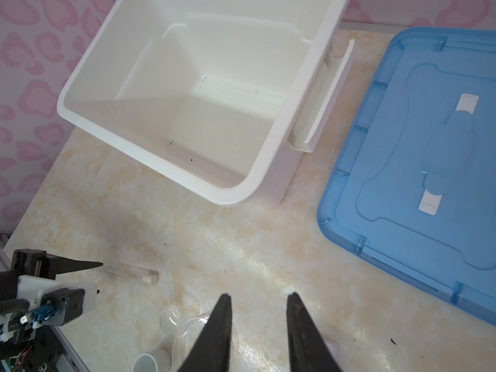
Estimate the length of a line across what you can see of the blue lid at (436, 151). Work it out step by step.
True size ≈ 34.9 cm
Edge pixels: (436, 28), (436, 296)
Apparent size = 296 − 28 = 268 px
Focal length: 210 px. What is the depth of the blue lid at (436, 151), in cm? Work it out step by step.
Depth = focal length × true size ÷ apparent size = 210 × 34.9 ÷ 268 = 27.3 cm
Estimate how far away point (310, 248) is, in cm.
30.0
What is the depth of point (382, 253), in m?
0.266
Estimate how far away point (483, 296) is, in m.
0.227
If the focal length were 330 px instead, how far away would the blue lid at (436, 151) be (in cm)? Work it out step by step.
Depth = focal length × true size ÷ apparent size = 330 × 34.9 ÷ 268 = 43.0 cm
